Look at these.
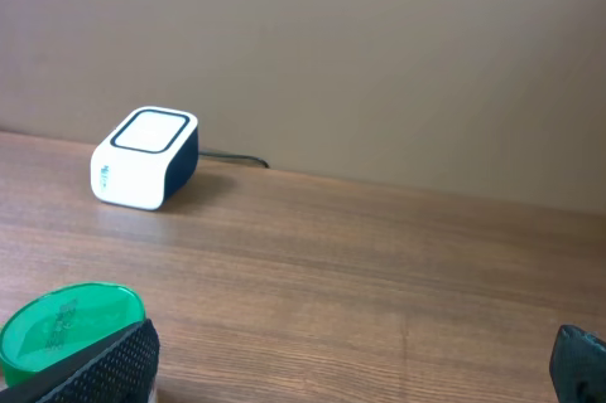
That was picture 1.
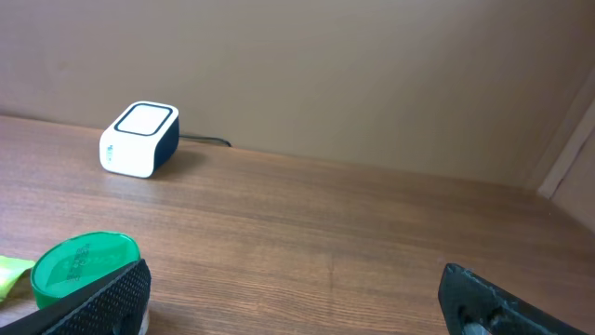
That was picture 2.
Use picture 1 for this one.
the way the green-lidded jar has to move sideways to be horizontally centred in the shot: right.
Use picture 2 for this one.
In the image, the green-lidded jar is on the left.
